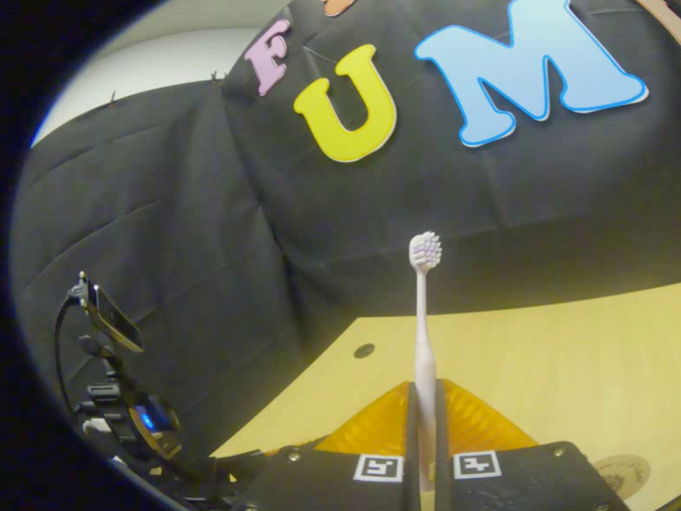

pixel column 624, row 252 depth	0.280 m
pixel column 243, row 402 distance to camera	0.887 m
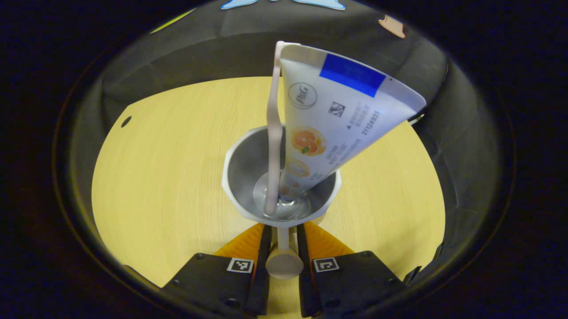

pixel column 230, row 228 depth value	0.183 m
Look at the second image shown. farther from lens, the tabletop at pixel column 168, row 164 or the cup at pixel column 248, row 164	The tabletop
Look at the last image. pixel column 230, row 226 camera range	0.184 m
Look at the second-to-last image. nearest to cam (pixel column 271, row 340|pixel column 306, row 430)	Pixel column 306, row 430
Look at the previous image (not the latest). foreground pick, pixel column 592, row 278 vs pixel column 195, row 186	Pixel column 592, row 278
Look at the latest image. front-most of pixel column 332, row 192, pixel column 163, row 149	Pixel column 332, row 192
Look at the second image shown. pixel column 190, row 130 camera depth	0.262 m
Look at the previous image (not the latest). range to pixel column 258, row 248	0.985 m
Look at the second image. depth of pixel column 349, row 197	0.222 m
